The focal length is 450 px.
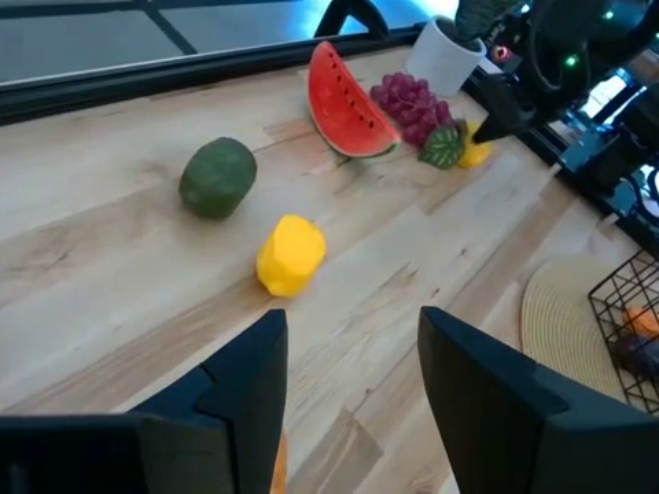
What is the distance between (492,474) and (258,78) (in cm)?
49.4

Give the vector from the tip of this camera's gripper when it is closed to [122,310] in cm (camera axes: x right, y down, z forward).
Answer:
(-14.0, 2.1, 17.2)

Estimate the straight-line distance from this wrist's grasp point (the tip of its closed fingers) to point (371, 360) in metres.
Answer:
0.245

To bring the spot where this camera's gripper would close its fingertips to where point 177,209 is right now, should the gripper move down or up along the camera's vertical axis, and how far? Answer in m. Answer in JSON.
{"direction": "up", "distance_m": 0.050}

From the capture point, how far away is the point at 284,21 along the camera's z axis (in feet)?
8.381

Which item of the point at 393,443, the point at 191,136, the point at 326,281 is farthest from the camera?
the point at 191,136

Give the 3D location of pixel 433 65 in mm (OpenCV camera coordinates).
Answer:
(150, -264, 653)

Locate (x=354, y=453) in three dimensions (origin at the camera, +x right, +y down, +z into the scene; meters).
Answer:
(0.017, 0.138, 0.294)

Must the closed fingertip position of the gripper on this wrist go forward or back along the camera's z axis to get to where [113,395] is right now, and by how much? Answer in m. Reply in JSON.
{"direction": "forward", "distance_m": 0.141}

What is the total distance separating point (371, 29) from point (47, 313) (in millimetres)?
587

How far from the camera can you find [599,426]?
1.96 inches

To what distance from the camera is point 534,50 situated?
0.447 meters

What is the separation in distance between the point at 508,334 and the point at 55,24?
2017mm

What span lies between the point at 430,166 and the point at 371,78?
163 mm

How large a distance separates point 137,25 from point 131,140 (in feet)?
6.264

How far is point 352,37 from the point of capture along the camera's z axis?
25.27 inches

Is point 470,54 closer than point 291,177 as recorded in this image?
No

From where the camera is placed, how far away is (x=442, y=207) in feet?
1.662

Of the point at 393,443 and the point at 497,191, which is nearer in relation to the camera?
the point at 393,443

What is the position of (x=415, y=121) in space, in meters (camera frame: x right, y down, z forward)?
(0.105, -0.155, 0.555)

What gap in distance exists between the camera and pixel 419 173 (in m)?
0.528

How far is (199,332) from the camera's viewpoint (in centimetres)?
29.6

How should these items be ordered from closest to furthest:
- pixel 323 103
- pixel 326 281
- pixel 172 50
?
pixel 326 281 → pixel 323 103 → pixel 172 50

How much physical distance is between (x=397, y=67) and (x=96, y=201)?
500 mm

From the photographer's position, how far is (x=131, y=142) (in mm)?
367

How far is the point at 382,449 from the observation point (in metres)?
0.304

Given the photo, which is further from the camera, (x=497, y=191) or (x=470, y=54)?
(x=470, y=54)
